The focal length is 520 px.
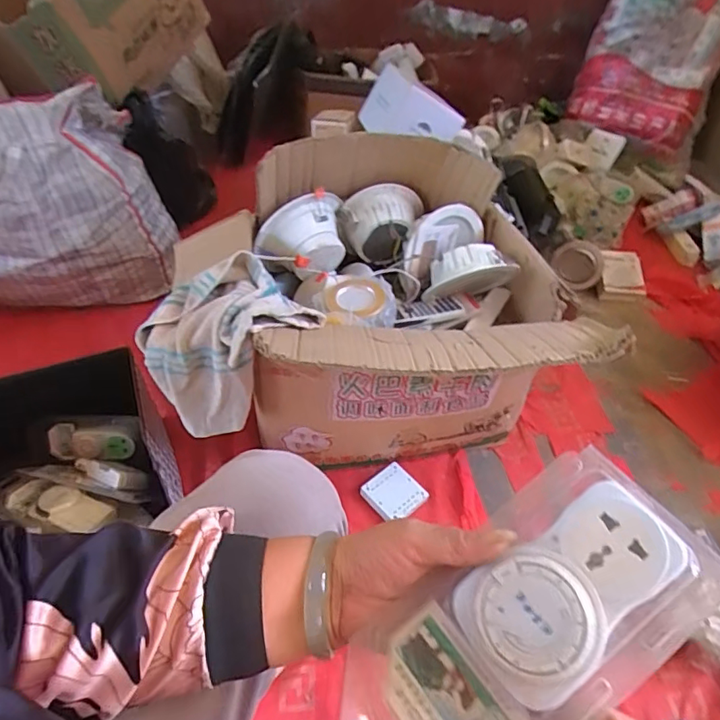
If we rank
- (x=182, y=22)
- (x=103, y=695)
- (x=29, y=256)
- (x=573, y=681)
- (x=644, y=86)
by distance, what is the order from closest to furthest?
(x=573, y=681)
(x=103, y=695)
(x=29, y=256)
(x=182, y=22)
(x=644, y=86)

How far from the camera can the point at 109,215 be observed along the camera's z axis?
1.119 metres

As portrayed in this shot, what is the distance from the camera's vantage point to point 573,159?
4.929 ft

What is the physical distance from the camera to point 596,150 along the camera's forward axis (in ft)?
4.974

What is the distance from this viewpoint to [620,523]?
0.934 ft

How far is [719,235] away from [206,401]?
153.0 centimetres

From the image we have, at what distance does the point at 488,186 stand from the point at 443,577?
73.8 cm

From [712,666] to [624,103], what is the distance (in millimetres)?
1561

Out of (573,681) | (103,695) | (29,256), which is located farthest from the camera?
(29,256)

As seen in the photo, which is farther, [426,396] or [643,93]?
[643,93]

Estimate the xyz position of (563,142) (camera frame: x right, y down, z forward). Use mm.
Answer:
(588, -630, 1497)

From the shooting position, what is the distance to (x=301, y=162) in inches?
32.88

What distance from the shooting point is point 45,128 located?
3.203 feet

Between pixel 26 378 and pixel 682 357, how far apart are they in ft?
4.471

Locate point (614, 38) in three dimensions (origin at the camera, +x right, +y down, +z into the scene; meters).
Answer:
(0.796, -1.006, 1.622)

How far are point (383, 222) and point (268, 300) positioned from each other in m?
0.333

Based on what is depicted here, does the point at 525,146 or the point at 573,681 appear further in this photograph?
the point at 525,146

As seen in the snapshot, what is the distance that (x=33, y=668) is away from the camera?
27.1cm

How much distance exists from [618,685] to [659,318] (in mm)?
1269

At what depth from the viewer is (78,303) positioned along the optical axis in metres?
1.233

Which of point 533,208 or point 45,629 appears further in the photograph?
point 533,208

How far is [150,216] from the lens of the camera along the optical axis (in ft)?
4.020

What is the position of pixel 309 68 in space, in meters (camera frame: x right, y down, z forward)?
(-0.154, -0.891, 1.582)
